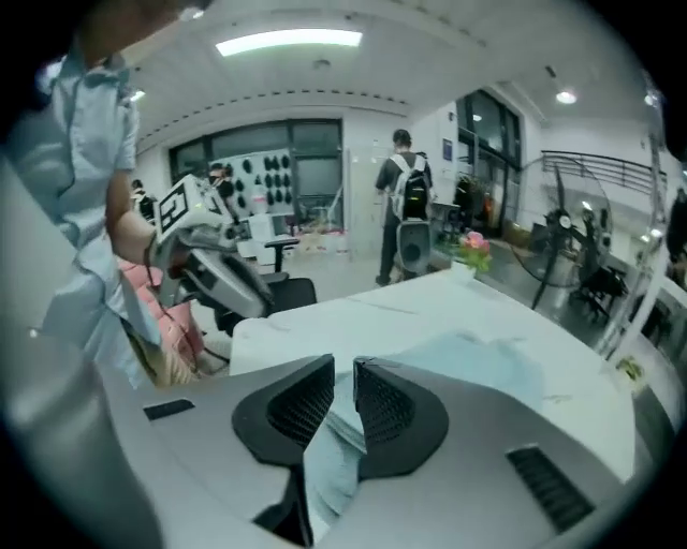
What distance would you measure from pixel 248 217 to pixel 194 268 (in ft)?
10.807

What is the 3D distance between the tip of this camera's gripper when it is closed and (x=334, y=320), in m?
0.210

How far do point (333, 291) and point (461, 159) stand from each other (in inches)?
173.79

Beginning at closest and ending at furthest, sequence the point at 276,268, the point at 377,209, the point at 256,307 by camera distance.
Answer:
1. the point at 256,307
2. the point at 276,268
3. the point at 377,209

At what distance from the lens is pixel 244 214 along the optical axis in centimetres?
269.2

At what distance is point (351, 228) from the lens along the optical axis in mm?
2502

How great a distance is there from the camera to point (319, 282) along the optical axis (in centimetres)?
206.4

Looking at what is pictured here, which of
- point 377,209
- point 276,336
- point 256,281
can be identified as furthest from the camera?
point 377,209

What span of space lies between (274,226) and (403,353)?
319.5 centimetres

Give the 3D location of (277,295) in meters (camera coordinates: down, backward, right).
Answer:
(0.109, -0.960, -0.416)

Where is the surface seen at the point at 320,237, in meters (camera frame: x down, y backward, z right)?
(-0.662, -2.588, -0.395)

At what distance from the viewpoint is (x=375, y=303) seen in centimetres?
36.3

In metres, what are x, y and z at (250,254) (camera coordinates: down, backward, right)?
(-0.415, -2.632, -1.668)

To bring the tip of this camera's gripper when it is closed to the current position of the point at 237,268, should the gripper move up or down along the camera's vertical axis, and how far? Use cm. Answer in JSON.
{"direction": "up", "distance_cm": 6.6}

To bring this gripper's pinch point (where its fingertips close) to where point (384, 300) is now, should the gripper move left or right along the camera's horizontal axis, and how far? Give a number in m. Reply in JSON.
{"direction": "right", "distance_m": 0.102}

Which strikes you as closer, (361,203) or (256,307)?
(256,307)

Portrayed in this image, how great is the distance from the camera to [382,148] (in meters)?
2.029

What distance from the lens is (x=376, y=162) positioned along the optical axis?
6.907 feet

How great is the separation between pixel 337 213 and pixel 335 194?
368 mm

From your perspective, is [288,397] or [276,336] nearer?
[288,397]

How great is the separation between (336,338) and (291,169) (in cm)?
321.1

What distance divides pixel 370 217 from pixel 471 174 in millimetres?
3215

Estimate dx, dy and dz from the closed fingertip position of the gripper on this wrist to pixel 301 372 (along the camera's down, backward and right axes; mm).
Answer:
(-2, 28, -16)

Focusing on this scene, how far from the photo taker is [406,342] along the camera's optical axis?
0.850ft

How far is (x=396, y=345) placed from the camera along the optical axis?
254 mm

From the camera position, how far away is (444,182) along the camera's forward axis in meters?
2.743
